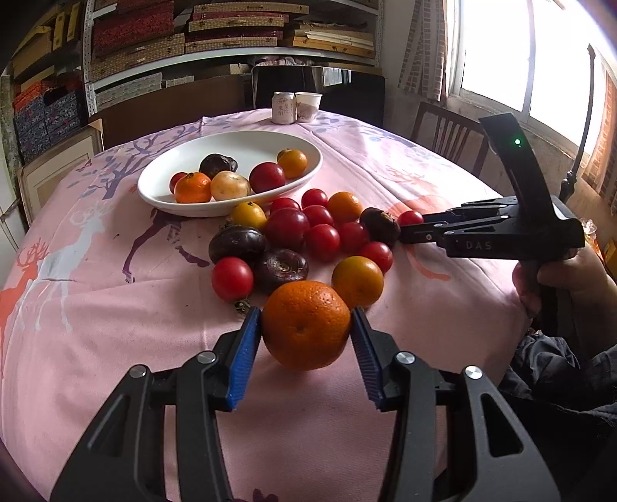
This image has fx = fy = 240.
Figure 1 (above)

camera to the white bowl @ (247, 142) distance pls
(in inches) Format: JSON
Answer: {"result_in": 15.0}
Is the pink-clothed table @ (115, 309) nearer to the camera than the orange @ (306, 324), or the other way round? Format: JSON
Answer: {"result": "orange"}
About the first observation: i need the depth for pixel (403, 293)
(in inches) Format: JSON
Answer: {"result_in": 6.9}
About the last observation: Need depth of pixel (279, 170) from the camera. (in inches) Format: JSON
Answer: {"result_in": 9.7}
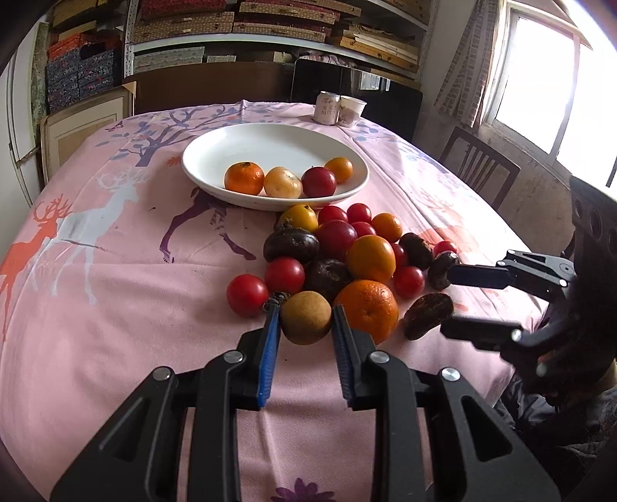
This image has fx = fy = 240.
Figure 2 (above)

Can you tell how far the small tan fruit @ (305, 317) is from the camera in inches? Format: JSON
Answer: {"result_in": 4.3}
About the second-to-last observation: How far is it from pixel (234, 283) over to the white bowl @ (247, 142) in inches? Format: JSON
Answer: {"result_in": 12.5}
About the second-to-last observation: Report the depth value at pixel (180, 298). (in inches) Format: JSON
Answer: {"result_in": 6.6}
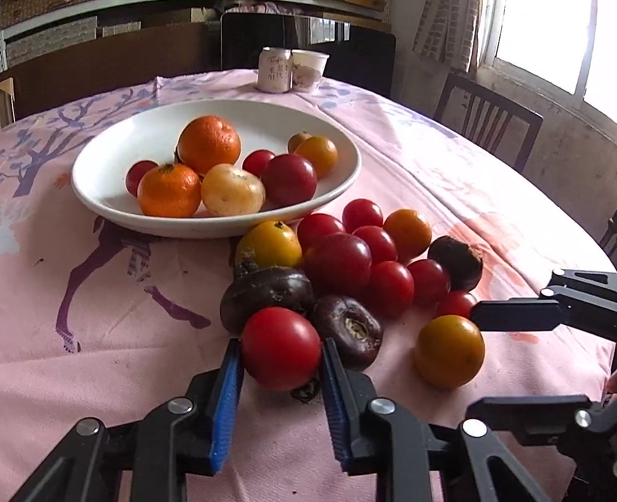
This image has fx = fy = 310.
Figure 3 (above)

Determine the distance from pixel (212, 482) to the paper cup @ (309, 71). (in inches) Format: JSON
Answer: {"result_in": 24.7}
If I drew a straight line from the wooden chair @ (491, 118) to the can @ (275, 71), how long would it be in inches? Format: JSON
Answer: {"result_in": 28.6}
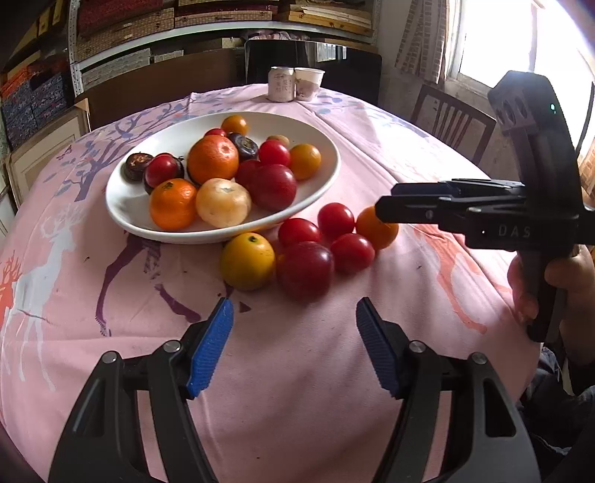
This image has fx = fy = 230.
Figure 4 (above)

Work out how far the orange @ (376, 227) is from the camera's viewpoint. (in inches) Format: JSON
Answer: {"result_in": 6.4}
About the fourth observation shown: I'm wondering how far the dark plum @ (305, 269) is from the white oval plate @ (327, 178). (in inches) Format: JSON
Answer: {"result_in": 4.0}
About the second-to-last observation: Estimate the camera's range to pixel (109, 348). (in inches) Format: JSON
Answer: {"result_in": 5.1}
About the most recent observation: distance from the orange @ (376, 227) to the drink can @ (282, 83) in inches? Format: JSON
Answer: {"result_in": 18.4}
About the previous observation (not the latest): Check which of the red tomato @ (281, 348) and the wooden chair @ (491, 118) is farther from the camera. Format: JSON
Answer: {"result": "wooden chair"}
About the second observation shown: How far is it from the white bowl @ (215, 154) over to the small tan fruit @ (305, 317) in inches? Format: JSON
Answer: {"result_in": 12.0}
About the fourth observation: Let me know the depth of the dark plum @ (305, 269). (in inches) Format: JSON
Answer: {"result_in": 5.2}
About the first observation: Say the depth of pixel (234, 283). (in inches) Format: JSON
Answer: {"result_in": 6.2}
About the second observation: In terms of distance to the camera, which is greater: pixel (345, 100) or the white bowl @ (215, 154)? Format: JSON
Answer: {"result": "pixel (345, 100)"}
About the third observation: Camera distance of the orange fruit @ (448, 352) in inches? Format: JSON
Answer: {"result_in": 5.0}
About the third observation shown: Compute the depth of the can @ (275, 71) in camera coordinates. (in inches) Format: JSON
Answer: {"result_in": 20.2}
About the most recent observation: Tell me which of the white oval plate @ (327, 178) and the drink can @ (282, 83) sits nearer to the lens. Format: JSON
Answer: {"result": "white oval plate"}
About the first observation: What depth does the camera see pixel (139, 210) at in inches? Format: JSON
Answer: {"result_in": 10.1}
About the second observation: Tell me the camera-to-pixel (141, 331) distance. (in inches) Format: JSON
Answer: {"result_in": 5.4}
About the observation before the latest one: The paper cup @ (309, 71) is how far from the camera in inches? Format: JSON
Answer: {"result_in": 20.9}
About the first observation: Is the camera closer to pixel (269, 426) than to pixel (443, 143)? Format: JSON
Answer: {"result": true}
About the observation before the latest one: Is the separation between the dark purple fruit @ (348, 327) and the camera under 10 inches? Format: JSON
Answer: {"result": true}
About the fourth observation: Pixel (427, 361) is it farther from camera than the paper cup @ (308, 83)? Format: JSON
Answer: {"result": false}
